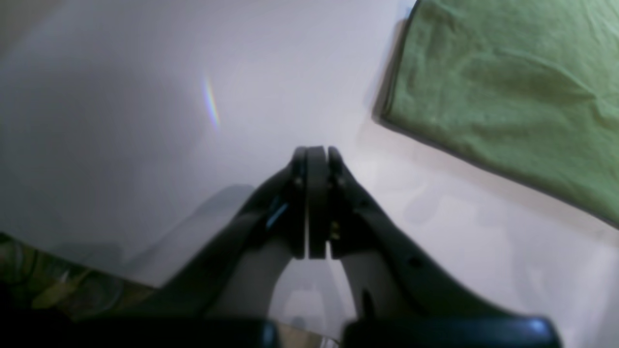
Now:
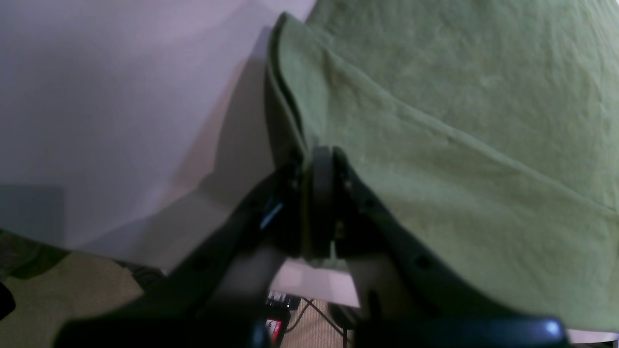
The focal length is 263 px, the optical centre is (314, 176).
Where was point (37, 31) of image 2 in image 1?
[170, 156]
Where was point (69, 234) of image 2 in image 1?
hidden
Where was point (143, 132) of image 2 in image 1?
[228, 215]
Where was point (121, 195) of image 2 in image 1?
hidden
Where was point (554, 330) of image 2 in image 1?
on the gripper
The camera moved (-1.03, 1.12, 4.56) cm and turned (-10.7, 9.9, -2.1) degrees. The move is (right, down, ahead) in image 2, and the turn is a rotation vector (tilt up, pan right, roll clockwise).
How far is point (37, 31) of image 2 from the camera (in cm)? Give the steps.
In image 1: (170, 156)
Lens distortion: too large to triangulate
Estimated depth ≈ 10.3 cm
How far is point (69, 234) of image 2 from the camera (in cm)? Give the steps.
In image 1: hidden, so can't triangulate
Estimated depth ≈ 11.1 cm
